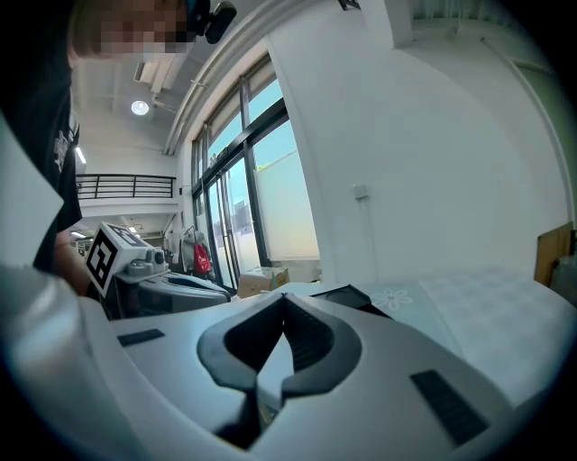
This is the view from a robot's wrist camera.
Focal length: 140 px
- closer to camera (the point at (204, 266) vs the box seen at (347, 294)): the box seen at (347, 294)
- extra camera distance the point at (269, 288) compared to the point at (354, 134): 1.2 ft
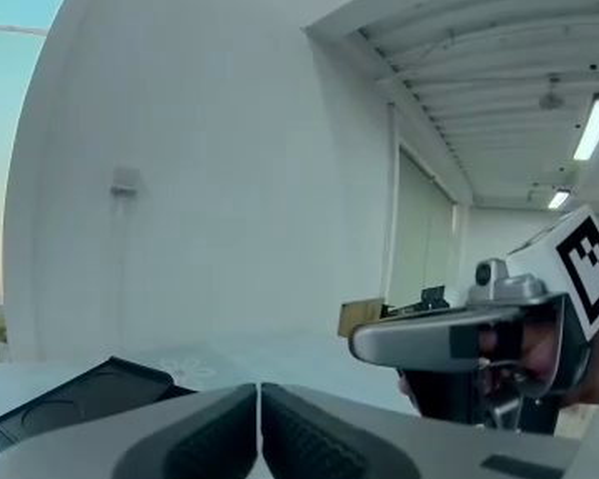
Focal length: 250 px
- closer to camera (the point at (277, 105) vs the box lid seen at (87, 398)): the box lid seen at (87, 398)
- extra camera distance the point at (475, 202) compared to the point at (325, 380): 13.3 ft
